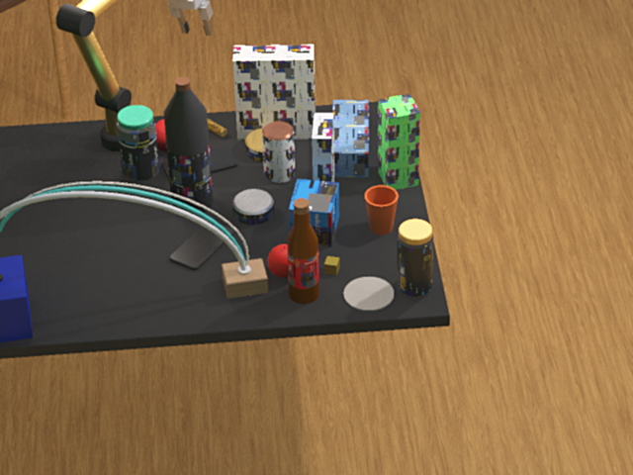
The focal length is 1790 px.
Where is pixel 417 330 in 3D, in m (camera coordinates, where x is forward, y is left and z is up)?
(4.352, -0.246, -0.225)

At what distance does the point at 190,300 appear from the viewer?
139.56 inches

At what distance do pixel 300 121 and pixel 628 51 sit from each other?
1.67m

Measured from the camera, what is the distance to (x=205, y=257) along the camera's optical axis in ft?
11.91

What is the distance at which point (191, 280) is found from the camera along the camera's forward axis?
11.781 feet

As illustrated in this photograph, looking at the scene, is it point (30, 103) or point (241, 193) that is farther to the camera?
point (30, 103)

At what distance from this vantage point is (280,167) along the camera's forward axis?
379.6cm

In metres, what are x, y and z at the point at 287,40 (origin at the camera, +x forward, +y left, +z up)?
(5.341, 0.087, 0.588)

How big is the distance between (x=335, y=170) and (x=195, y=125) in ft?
1.21

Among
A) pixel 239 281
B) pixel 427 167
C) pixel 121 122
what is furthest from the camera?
pixel 427 167

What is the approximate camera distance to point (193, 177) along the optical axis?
3688mm

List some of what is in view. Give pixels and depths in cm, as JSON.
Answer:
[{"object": "bottle", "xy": [303, 256], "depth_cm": 345.2}, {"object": "box", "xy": [399, 142], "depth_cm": 372.5}]

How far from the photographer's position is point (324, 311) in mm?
3513

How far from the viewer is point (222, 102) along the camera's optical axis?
16.735 feet

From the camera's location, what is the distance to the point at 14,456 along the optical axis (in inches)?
159.57

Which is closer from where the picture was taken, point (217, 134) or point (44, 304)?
point (44, 304)

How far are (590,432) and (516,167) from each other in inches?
39.21

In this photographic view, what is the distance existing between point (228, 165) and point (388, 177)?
353 millimetres
